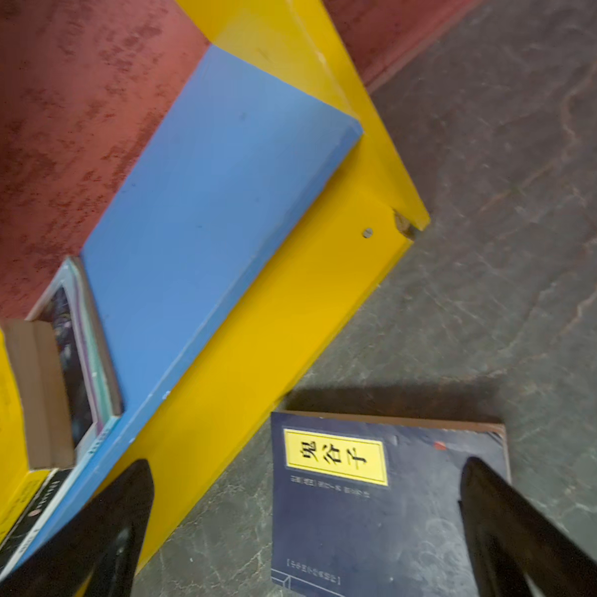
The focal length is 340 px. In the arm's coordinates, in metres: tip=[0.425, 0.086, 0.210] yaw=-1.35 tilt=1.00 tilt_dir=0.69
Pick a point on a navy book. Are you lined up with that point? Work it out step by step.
Navy book: at (367, 519)
Where the gripper would land if lowered straight down: (442, 453)
Gap right in the image ≈ -0.064 m
Gap up in the image ≈ -0.044 m
Image right, in the arm's axes = (cos(yaw), sin(yaw)) = (cos(-1.35), sin(-1.35)) = (0.219, -0.976)
Image up, in the arm's axes = (-sin(yaw), cos(yaw)) = (0.976, 0.219)
Move = gap right × image right + gap up × image up = -0.064 × (0.219, -0.976) + (-0.044) × (0.976, 0.219) = (-0.057, 0.053) m
Goal = tip + move = (0.425, 0.086) + (-0.057, 0.053) = (0.368, 0.139) m
Distance to move = √((-0.057)² + 0.053²) = 0.078 m
Lined up (within 0.02 m)? 0.078 ≥ 0.02, so no
